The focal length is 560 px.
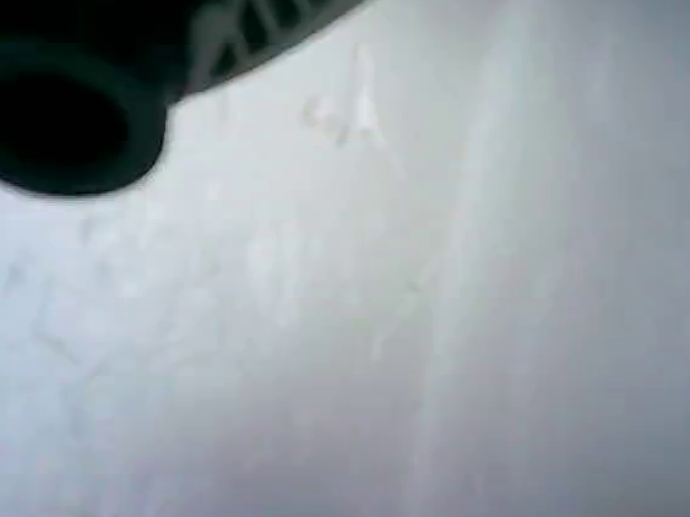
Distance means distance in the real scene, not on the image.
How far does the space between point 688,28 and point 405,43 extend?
0.394ft

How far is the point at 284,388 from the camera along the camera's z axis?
239 mm

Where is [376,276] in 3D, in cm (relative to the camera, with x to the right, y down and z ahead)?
(1.4, 0.8, 23.7)

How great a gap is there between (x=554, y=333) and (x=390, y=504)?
10.3 centimetres

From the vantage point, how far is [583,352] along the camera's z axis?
24.5cm

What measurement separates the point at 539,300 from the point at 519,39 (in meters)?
0.111

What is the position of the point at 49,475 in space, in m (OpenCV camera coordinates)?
(-0.124, 0.091, 0.235)

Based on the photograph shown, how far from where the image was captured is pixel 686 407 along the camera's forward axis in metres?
0.250

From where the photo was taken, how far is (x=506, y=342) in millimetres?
243

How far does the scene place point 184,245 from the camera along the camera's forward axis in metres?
0.231

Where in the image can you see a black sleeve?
(58, 125)

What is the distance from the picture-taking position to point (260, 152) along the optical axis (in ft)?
0.754

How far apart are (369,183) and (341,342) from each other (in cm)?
6.9

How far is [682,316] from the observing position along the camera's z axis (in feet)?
0.808

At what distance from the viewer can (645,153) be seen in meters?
0.239
